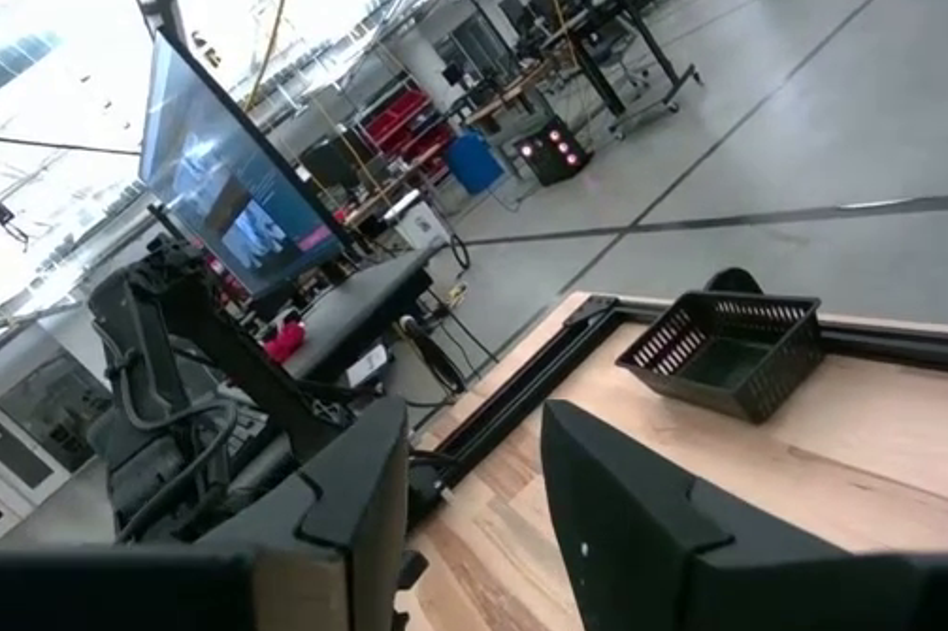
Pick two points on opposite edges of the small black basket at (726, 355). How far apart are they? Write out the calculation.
True span ≈ 16.2 cm
Endpoints: (629, 348), (817, 363)
Apparent span = √((817 - 629)² + (363 - 348)²) = 189 px
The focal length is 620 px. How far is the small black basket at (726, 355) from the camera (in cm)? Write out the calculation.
Depth = focal length · true span / apparent span = 620 · 16.2 / 189 = 53.1 cm
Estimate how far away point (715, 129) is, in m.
3.784
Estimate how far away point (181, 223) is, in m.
1.546
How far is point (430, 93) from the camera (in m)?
5.167
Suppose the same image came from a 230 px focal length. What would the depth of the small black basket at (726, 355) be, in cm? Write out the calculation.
Depth = focal length · true span / apparent span = 230 · 16.2 / 189 = 19.7 cm
